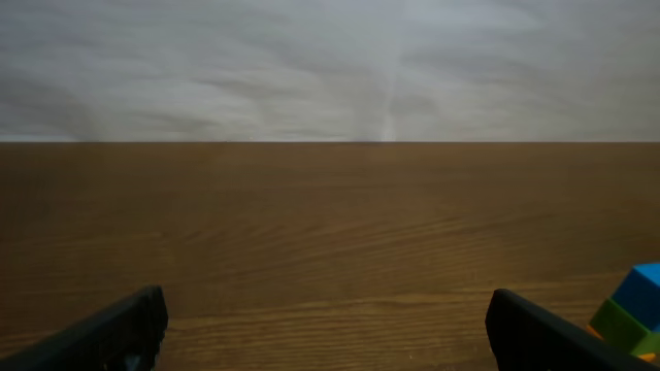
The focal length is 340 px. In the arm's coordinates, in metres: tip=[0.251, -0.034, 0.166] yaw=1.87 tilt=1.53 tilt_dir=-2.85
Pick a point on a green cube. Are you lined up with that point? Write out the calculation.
Green cube: at (622, 325)
Where the gripper would land if it went straight down: below the picture
Gap right in the picture ≈ 0.200 m
Gap up in the picture ≈ 0.091 m
Picture right, in the arm's axes = (cos(yaw), sin(yaw)) = (cos(1.87), sin(1.87)) = (-0.295, 0.956)
Picture up, in the arm's axes = (-sin(yaw), cos(yaw)) = (-0.956, -0.295)
Move = gap right × picture right + gap up × picture up = 0.200 × (-0.295, 0.956) + 0.091 × (-0.956, -0.295) = (-0.146, 0.164) m
Goal = tip + move = (0.251, -0.034) + (-0.146, 0.164) = (0.105, 0.130) m
Distance to move = √((-0.146)² + 0.164²) = 0.220 m
Lined up (within 0.02 m)? 0.220 ≥ 0.02, so no
